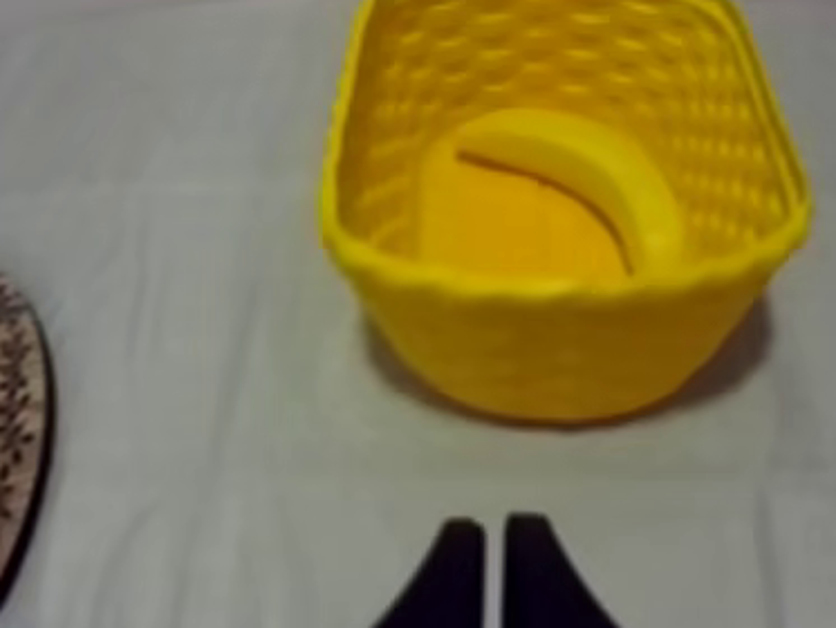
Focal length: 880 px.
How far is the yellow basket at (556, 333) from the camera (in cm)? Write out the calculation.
Actual size ≈ 17.7 cm
Opposite edges: (321, 192), (810, 192)
Apparent size = 810 - 321 = 489 px
Depth = focal length * actual size / apparent size = 880 * 17.7 / 489 = 31.9 cm
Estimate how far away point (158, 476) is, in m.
0.351
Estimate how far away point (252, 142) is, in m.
0.463
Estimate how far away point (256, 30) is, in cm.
52.3
